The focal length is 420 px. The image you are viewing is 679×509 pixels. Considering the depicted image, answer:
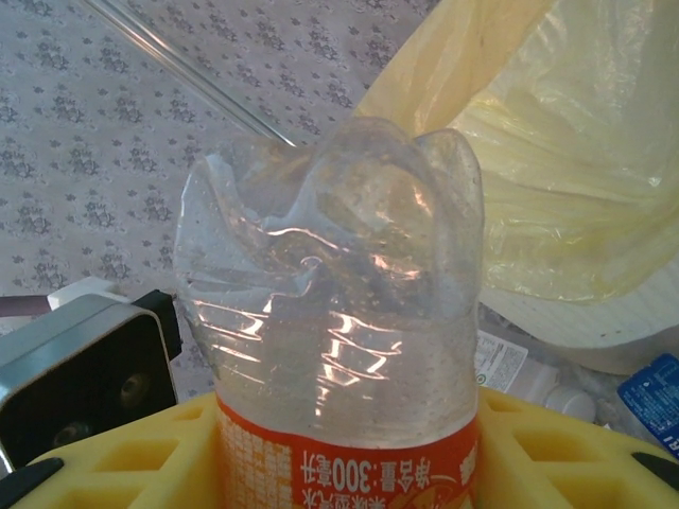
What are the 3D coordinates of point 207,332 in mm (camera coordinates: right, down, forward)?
(-24, 14, 73)

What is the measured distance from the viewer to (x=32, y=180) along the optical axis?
23.55 inches

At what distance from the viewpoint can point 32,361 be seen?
0.097 metres

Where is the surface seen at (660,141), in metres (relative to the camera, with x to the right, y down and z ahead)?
(0.158, -0.056, 0.203)

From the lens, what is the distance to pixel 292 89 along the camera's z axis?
67.4 centimetres

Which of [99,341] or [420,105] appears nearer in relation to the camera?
[99,341]

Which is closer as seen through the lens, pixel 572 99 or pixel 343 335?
pixel 343 335

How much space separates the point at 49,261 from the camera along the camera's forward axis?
0.598m

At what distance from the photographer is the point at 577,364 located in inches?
13.67

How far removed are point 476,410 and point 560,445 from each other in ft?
0.050

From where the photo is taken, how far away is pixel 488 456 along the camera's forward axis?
68 mm

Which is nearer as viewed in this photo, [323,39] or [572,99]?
[572,99]

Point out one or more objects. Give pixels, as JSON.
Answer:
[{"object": "crumpled clear bottle", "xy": [340, 308]}]

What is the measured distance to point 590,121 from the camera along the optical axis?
19.7 centimetres

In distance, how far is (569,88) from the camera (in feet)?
0.631

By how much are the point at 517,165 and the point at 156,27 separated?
0.714 metres

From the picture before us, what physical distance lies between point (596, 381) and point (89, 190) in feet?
2.304

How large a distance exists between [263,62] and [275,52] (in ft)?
0.128
